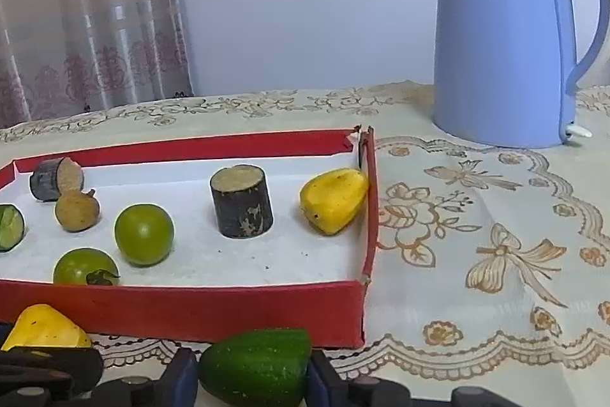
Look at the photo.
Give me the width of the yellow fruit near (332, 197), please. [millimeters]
I'd estimate 43 mm.
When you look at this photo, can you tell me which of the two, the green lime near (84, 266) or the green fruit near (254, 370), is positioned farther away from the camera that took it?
The green lime is further away.
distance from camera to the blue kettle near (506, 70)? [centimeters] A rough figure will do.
37 cm from the camera.
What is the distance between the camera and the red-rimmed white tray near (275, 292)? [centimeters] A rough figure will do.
Somewhere near 19 cm.
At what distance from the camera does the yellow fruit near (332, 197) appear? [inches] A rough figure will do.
10 in from the camera.
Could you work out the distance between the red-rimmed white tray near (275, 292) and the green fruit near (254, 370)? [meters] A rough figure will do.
Estimated: 0.05 m.
